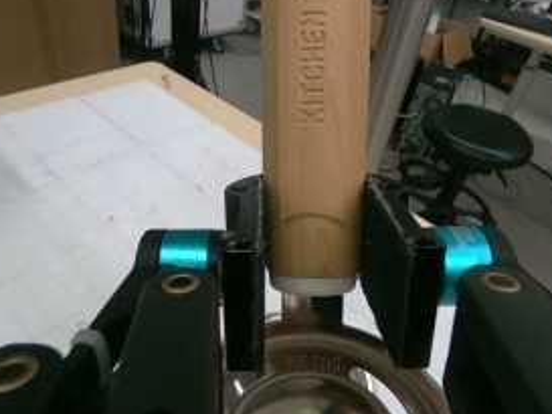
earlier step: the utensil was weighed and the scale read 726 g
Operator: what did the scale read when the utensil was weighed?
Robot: it read 726 g.
Operator: Measure the wooden handle at (318, 106) to the spot at pixel (164, 41), straight line. (in feet) Tell me briefly.
Robot: About 7.7 feet, straight-line.
Operator: Is the wooden handle at (318, 106) less than 0.1 feet away from where the picture was taken? True or false?
Robot: false
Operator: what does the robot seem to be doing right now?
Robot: it's gripping a metal kitchen utensil by its wooden handle.
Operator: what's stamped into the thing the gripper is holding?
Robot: the word kitchen
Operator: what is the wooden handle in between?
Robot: the two black gripper jaws
